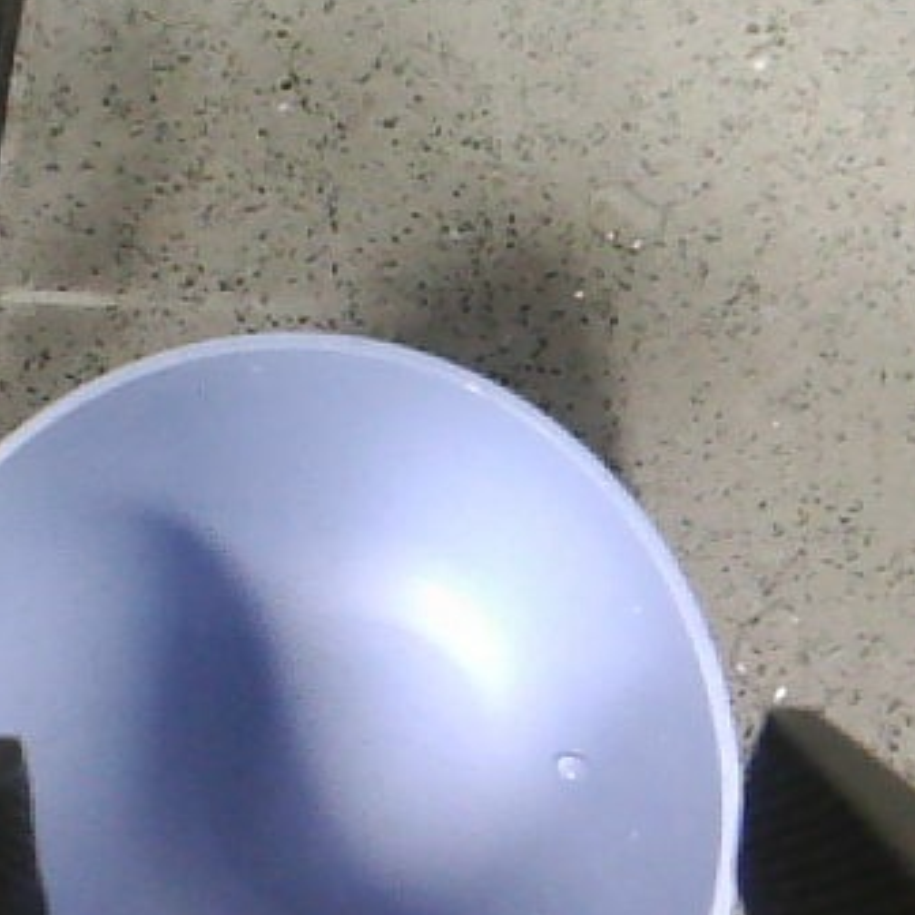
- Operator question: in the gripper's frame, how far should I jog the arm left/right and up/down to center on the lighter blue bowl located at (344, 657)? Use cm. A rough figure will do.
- left: 1 centimeter, down: 7 centimeters
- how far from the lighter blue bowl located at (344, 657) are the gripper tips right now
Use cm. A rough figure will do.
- about 16 centimeters
